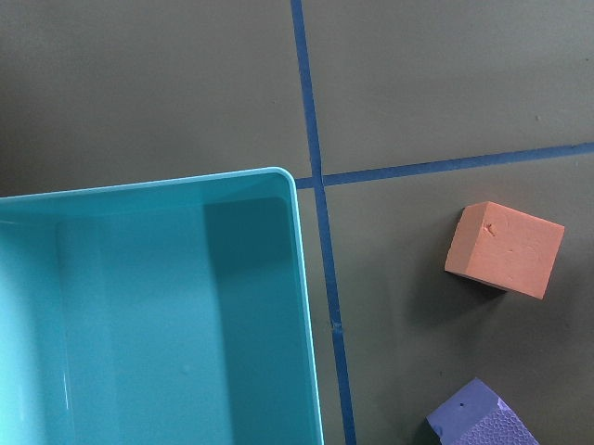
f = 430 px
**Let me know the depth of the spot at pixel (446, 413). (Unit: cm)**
~37.8 centimeters

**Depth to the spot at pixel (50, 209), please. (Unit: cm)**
~35.0 centimeters

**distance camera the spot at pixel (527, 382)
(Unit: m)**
~0.393 meters

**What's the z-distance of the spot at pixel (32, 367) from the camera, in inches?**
~14.9 inches

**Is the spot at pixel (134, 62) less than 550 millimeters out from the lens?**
Yes

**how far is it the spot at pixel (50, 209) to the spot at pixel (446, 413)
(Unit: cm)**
~37.7 centimeters

